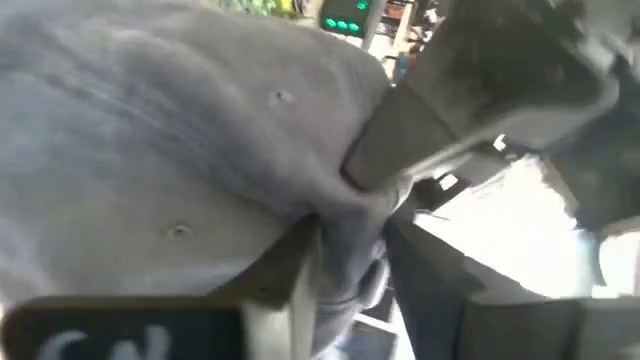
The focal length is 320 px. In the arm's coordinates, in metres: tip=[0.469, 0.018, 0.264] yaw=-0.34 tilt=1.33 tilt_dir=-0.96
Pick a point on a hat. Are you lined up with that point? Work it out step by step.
Hat: at (352, 249)
Going straight down, the gripper lands at: (351, 235)
Error right in the picture ≈ -0.003 m
Error up in the picture ≈ -0.004 m
Picture right, in the arm's axes = (cos(yaw), sin(yaw)) = (cos(-0.34), sin(-0.34)) = (0.943, -0.333)
Picture up, in the arm's axes = (-sin(yaw), cos(yaw)) = (0.333, 0.943)
Move = error right · picture right + error up · picture up = -0.003 · (0.943, -0.333) + (-0.004) · (0.333, 0.943) = (-0.004, -0.003) m
New position = tip + move = (0.469, 0.018) + (-0.004, -0.003) = (0.465, 0.015) m
Length of the move = √((-0.004)² + (-0.003)²) = 0.005 m
Lined up (within 0.02 m)? 0.005 < 0.02, so yes
